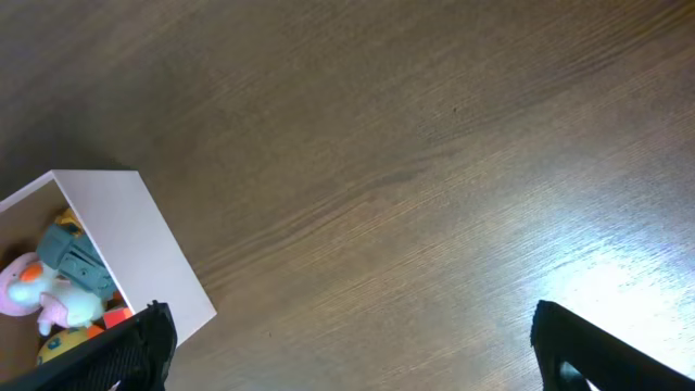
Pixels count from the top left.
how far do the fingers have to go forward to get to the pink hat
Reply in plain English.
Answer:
Along the tool axis, the pink hat sits beyond the tool tip by 20.9 cm.
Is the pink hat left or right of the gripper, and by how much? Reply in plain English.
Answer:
Lining my fingers up with the pink hat takes a sideways move of 34.2 cm to the left.
